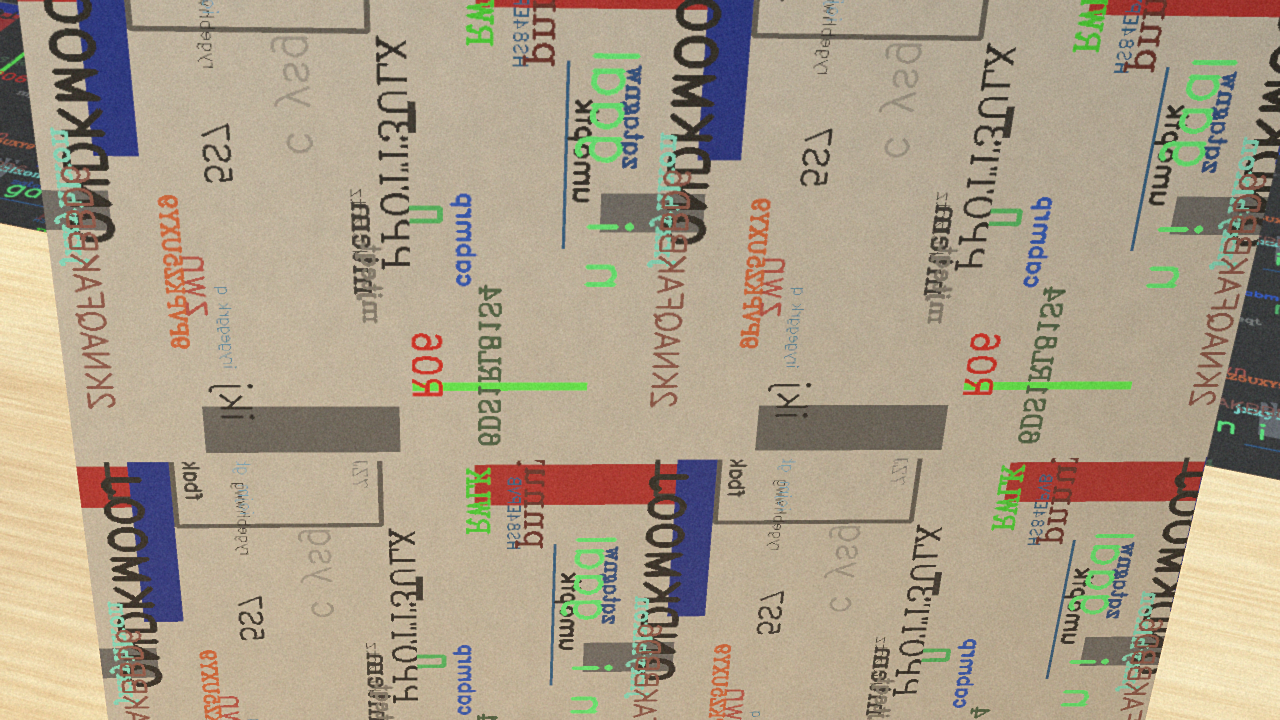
### The point at [548, 78] from the point at [83, 614], distance?
a. 228 millimetres
b. 377 millimetres
a

### Need depth of the point at [733, 501] from the camera.
a. 665 millimetres
b. 1393 millimetres
c. 151 millimetres
d. 317 millimetres
d

### If you measured from the camera, would the point at [805, 616] or the point at [83, 614] be closer?
a. the point at [805, 616]
b. the point at [83, 614]
a

### If I'm looking through this camera, how far away is the point at [462, 433]?
a. 307 millimetres
b. 493 millimetres
a

### Judge whether the point at [180, 462] lies more than 200 millimetres away from the camera.
a. No
b. Yes
b

### From this vantage point, how far off is the point at [630, 405]?
a. 475 millimetres
b. 737 millimetres
c. 306 millimetres
d. 1144 millimetres
c

### Distance of the point at [548, 78] from the lens?
a. 173 millimetres
b. 277 millimetres
c. 444 millimetres
b

### Please compute the straight-line distance between the point at [180, 462] and the point at [630, 405].
a. 134 millimetres
b. 560 millimetres
c. 274 millimetres
d. 65 millimetres
d

